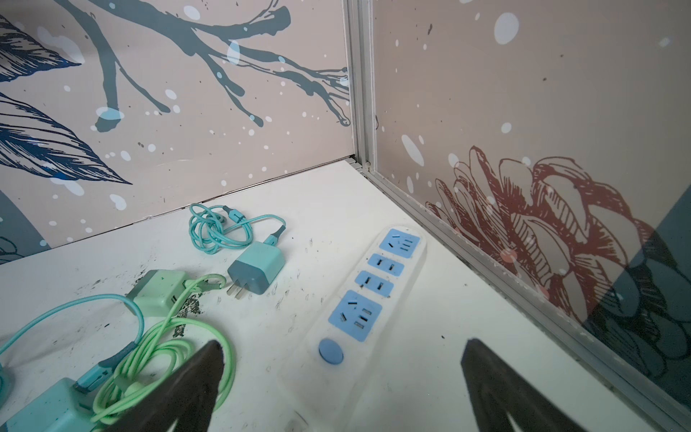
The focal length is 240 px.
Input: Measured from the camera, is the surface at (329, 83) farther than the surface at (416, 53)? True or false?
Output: true
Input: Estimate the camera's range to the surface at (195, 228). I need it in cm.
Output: ~36.4 cm
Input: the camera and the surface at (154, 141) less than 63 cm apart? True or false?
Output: true
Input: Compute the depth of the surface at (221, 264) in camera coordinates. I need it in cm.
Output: ~30.0 cm
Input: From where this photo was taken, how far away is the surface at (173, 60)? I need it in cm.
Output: ~36.2 cm
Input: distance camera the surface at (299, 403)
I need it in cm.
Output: ~15.8 cm
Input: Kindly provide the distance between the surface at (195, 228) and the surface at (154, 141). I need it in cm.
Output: ~16.2 cm
